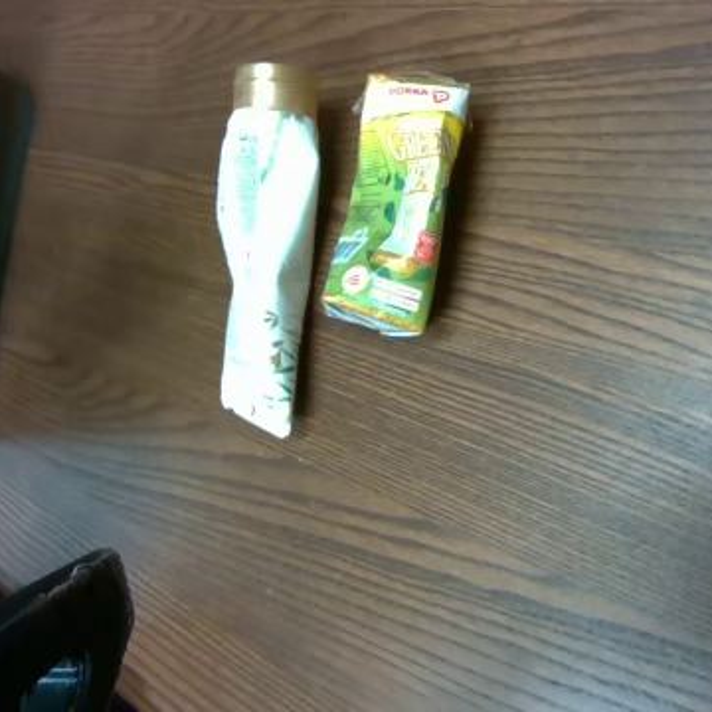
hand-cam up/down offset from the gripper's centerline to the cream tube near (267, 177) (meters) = up 0.012
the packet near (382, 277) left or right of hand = left
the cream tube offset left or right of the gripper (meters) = left 0.096
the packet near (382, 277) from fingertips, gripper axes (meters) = left 0.028, down 0.030 and forward 0.241
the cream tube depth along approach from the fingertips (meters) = 0.294
